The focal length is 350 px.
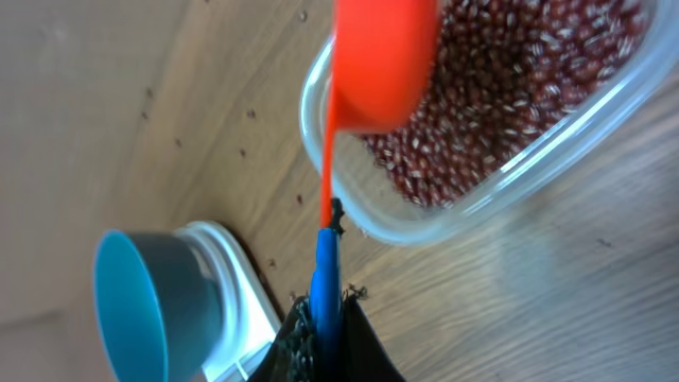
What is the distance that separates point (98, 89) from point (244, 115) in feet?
0.793

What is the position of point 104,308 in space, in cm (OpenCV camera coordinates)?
(-25.0, 12.8, 36.7)

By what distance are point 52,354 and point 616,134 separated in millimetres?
1190

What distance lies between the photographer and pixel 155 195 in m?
0.484

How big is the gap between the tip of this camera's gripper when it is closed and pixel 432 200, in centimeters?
11.5

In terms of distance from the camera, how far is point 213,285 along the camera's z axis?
32.1 cm

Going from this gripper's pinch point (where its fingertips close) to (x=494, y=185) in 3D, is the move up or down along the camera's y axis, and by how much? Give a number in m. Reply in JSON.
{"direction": "up", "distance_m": 0.037}

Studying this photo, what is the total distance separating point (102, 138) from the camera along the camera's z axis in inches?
20.07

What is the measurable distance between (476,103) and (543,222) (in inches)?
3.05

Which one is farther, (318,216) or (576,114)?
(318,216)

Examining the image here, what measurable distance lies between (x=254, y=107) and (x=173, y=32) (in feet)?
0.620

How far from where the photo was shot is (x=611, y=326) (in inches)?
6.98

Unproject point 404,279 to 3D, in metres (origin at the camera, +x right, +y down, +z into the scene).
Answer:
(0.050, 0.065, 0.250)

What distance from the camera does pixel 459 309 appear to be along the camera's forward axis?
226 mm

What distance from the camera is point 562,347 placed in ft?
0.628

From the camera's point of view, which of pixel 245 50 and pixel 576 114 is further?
pixel 245 50

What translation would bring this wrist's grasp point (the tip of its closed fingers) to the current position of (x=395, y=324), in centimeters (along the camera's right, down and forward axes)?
(4.4, 6.6, 16.3)

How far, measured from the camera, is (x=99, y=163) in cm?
54.7

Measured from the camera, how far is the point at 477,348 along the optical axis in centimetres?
22.1

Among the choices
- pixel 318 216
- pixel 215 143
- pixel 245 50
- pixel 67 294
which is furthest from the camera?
pixel 67 294

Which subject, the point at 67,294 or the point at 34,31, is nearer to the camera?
the point at 34,31

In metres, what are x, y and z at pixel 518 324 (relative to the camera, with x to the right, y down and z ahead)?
(0.109, 0.081, 0.205)

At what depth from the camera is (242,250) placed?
35.5 cm

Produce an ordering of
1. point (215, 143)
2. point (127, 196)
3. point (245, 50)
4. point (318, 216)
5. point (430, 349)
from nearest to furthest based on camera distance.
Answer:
point (430, 349)
point (318, 216)
point (245, 50)
point (215, 143)
point (127, 196)

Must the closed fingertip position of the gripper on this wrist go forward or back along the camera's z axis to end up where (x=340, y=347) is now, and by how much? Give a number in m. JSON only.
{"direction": "back", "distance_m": 0.024}

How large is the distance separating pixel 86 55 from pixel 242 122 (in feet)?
0.727

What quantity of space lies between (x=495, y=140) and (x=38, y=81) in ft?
1.614
